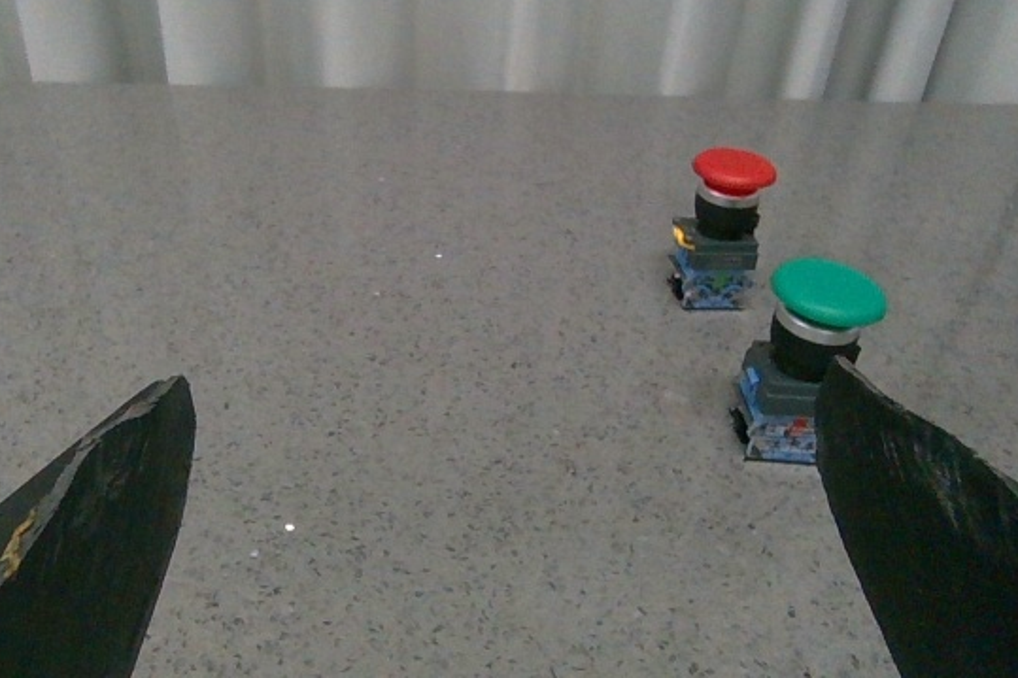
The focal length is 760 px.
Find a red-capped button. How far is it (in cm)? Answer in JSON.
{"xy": [735, 172], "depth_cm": 34.7}
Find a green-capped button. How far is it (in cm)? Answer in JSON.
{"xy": [824, 291], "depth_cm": 26.5}
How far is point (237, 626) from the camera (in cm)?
22.9
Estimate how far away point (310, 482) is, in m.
0.28
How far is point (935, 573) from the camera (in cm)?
7.9
